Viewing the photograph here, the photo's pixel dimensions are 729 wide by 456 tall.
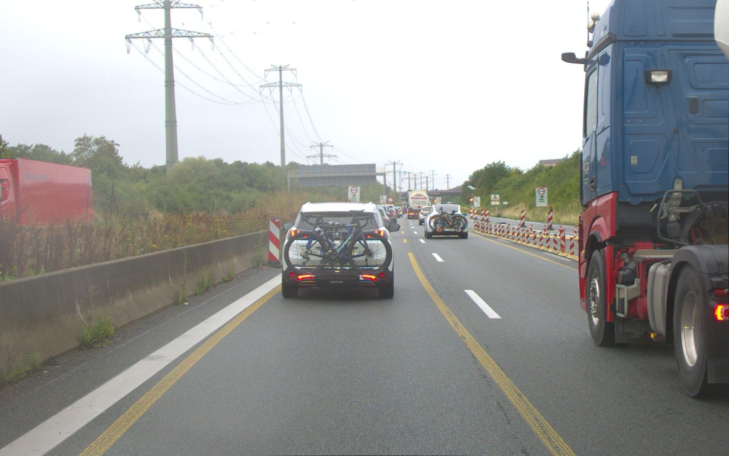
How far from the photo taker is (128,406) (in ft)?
32.3

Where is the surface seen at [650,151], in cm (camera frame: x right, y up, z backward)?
(279, 69, -1257)

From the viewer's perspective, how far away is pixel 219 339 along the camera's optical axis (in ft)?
48.0

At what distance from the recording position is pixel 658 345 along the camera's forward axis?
41.5 ft

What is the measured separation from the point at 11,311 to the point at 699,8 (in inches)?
278

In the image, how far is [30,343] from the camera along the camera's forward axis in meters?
11.7

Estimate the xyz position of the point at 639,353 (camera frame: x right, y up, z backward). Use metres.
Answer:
(2.71, -1.25, -12.67)

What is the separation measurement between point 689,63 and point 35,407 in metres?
6.96

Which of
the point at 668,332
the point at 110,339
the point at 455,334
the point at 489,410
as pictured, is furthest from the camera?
the point at 455,334

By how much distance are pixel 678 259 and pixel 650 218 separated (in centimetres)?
51

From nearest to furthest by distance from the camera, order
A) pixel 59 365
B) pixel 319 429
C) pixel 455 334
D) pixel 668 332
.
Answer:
pixel 319 429 → pixel 59 365 → pixel 668 332 → pixel 455 334

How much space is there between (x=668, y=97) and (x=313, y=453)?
6.13m

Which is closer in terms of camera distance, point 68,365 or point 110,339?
point 68,365

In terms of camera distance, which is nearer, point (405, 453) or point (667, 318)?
point (405, 453)

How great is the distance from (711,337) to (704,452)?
177 cm

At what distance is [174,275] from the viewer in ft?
64.2

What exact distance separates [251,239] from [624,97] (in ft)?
57.8

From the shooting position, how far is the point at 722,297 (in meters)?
9.48

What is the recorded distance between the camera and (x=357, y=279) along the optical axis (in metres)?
19.5

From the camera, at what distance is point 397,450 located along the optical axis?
27.0 ft

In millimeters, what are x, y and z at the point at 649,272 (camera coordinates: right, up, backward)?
(2772, -473, -12551)

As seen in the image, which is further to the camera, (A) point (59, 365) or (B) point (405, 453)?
(A) point (59, 365)

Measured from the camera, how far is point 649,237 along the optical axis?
504 inches
